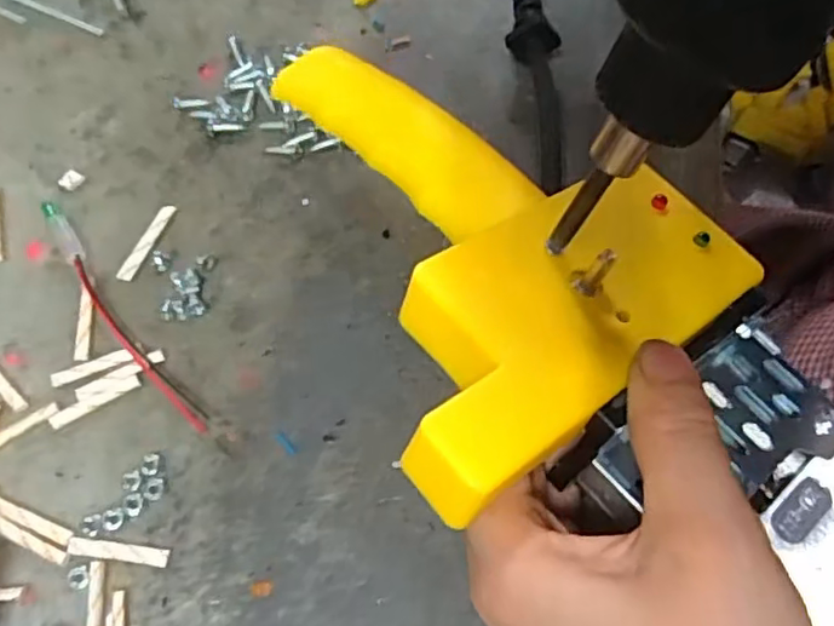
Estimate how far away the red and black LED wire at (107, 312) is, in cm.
25.2
